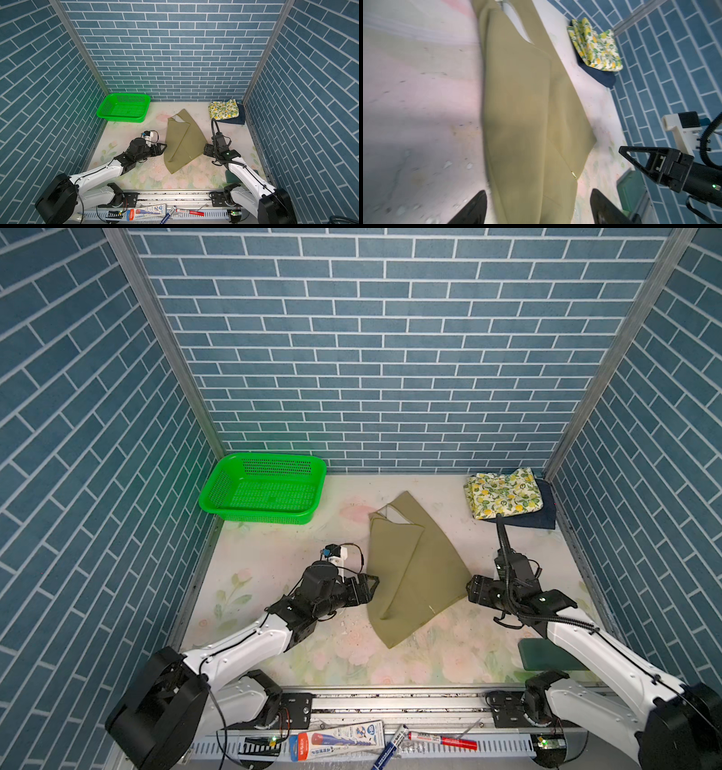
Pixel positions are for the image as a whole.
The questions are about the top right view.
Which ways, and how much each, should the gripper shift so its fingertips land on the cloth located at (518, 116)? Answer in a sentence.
In the tool frame, the cloth located at (518, 116) is offset from the fingertips by 3.1 cm left, 0.4 cm up and 10.9 cm forward.
